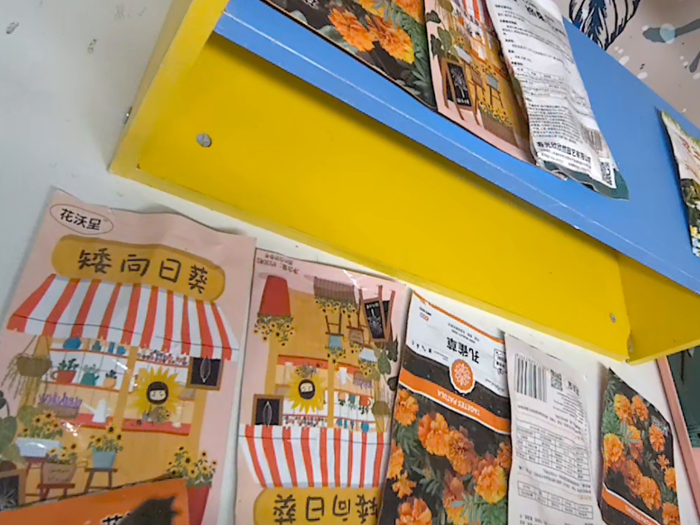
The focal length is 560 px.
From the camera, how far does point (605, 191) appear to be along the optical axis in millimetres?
355

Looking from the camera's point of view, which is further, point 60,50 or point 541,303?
point 541,303

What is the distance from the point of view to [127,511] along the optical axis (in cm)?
28.7

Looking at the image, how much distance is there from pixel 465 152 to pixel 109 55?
0.233m

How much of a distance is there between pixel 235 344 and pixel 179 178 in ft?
0.324

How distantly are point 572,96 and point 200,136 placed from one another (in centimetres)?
25.1

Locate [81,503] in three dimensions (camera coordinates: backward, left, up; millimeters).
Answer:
(-281, 114, -97)

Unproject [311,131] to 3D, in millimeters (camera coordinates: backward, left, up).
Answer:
(-420, 26, 93)

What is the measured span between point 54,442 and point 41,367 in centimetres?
3.3

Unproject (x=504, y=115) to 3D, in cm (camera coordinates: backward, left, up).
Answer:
(-32.2, -9.5, 8.4)

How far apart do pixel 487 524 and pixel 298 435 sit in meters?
0.152

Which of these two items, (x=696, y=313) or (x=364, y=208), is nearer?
(x=364, y=208)

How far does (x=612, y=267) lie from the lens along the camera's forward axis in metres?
0.586

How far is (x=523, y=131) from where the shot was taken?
330 millimetres

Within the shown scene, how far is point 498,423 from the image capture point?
0.430 meters

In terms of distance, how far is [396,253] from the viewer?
1.394 ft

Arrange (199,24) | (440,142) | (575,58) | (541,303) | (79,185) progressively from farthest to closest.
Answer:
(541,303) → (575,58) → (79,185) → (440,142) → (199,24)

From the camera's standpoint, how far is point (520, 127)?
331mm

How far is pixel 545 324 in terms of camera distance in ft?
1.601

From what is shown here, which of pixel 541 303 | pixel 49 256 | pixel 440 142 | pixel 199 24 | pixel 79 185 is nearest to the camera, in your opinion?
pixel 199 24

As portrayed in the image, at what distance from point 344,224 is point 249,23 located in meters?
0.184

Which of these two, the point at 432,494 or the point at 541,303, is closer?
the point at 432,494

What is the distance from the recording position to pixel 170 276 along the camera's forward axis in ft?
1.090
